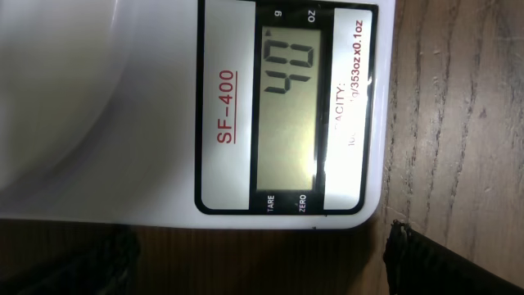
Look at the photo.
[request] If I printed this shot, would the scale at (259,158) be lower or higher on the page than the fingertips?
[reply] higher
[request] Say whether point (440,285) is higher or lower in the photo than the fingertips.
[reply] lower
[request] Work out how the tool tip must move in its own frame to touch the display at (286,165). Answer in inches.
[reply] 0.3 inches to the right, 1.1 inches up, 0.2 inches forward
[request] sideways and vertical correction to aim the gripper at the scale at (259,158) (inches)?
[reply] 0.0 inches to the left, 1.2 inches up
